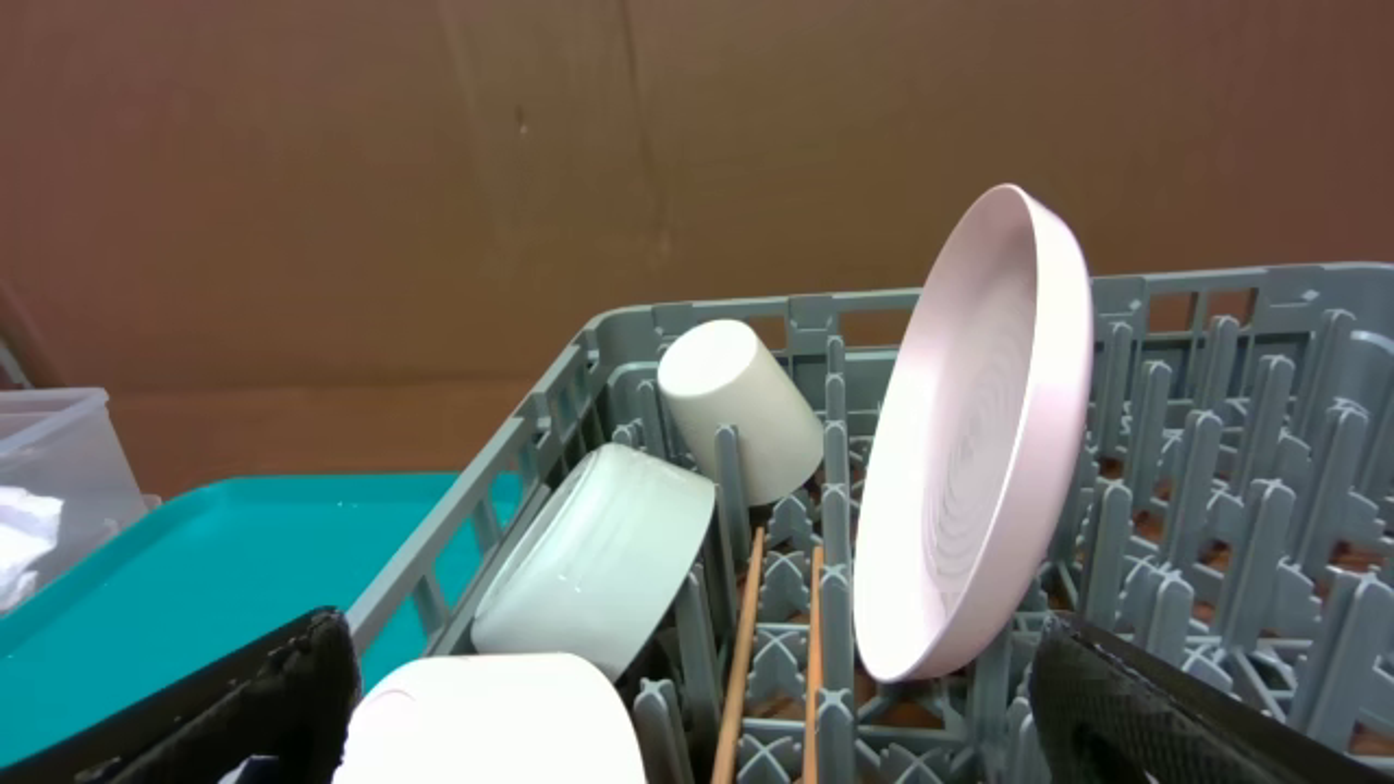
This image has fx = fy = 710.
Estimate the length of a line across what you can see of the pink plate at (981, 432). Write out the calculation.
Physical size ≈ 14.8 cm
Edges: (918, 676), (1037, 203)
Size in pixels = √((1037 − 918)² + (676 − 203)²) = 488 px
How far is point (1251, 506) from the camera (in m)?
0.290
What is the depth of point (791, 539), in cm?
38.6
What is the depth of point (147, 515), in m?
0.496
